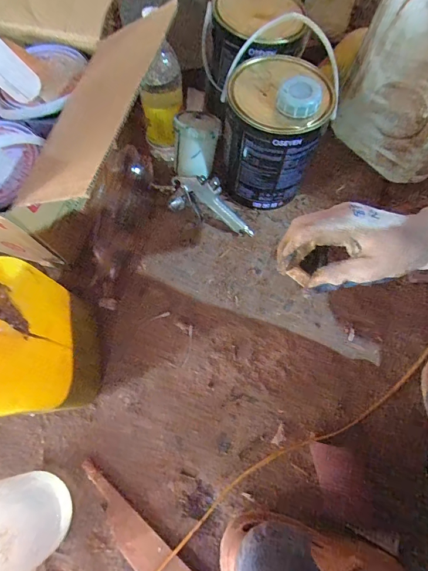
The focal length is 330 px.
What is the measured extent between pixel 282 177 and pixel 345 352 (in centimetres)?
33.1

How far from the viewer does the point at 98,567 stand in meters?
0.492

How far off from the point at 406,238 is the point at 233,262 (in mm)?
379

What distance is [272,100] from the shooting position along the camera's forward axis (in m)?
0.535

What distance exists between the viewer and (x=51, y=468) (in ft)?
1.762

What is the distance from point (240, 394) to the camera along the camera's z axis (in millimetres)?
565

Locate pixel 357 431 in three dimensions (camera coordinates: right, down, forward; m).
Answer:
(0.234, 0.238, 0.541)

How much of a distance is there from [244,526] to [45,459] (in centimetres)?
33.0

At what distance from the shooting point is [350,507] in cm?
50.5

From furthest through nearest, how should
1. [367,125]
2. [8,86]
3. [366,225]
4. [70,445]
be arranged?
[367,125] > [70,445] > [8,86] > [366,225]

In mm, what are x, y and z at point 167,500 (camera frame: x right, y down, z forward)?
(-72, 336, 519)

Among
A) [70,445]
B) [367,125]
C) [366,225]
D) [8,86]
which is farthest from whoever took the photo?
[367,125]

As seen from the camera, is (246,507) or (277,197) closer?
(246,507)

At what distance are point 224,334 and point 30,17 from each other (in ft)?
2.108

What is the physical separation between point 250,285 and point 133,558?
463 mm

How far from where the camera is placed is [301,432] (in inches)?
21.35

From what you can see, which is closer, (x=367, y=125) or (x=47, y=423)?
(x=47, y=423)

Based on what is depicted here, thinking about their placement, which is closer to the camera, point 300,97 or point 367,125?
point 300,97

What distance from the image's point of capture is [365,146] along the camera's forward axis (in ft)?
2.178

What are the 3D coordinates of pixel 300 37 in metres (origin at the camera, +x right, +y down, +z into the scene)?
(0.151, -0.431, 0.580)

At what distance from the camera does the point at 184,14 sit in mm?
946

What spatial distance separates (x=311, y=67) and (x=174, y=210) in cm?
34.1

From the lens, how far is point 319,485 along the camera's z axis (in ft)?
1.701
